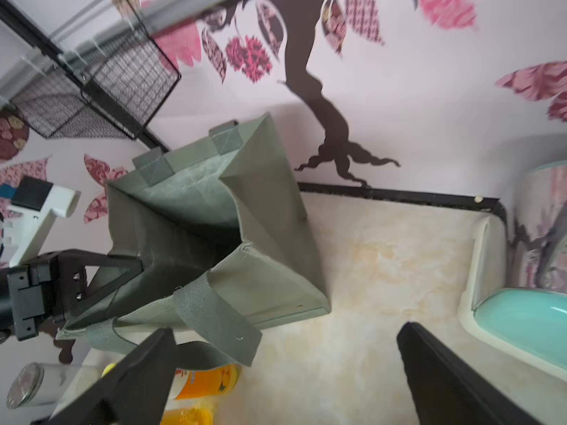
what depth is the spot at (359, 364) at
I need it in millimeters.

It's 395 millimeters away.

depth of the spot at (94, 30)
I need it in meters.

That's 0.459 meters.

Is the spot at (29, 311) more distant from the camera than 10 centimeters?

yes

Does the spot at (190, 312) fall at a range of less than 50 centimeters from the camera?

yes

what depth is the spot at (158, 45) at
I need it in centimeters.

44.6 centimeters, roughly.

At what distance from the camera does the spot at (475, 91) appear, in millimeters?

The depth is 318 millimeters.

